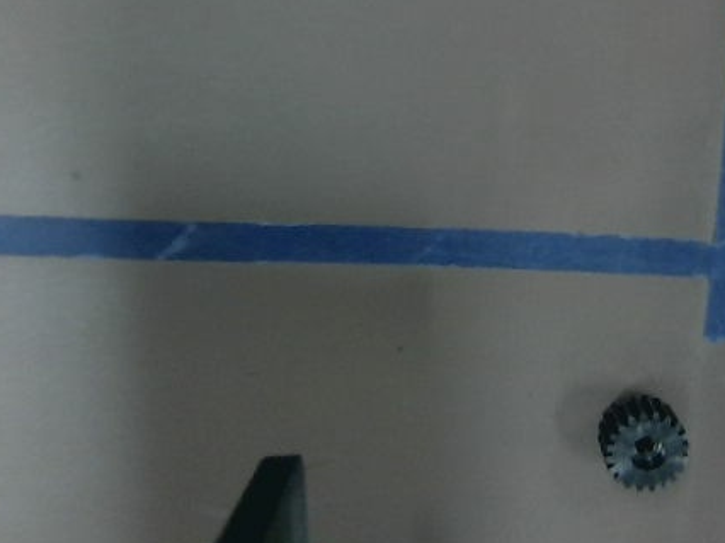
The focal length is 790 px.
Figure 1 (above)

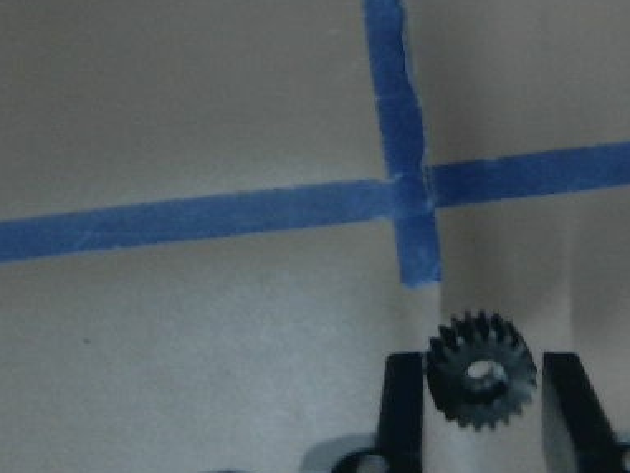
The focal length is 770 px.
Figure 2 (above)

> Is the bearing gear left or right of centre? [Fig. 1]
right
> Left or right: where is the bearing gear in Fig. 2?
right
